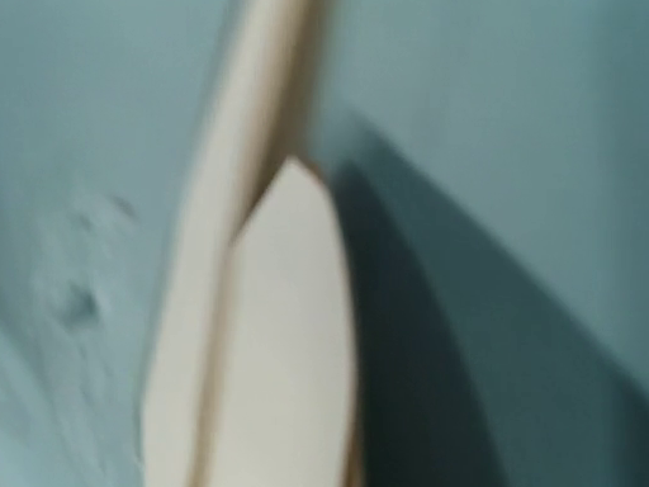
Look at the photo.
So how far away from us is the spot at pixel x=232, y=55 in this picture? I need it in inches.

Close to 3 in.

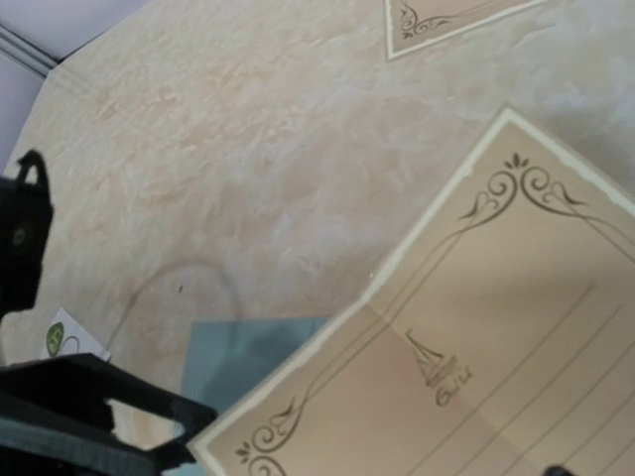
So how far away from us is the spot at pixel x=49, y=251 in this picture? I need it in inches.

Close to 20 in.

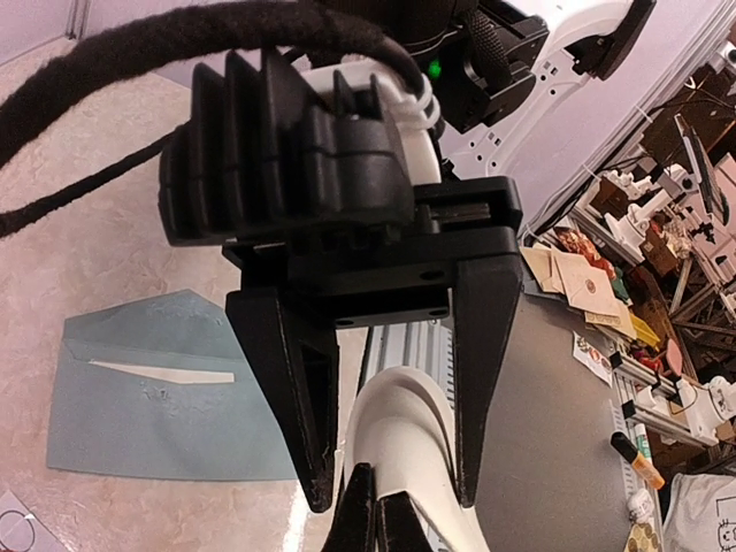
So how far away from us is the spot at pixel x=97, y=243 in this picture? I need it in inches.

Close to 14 in.

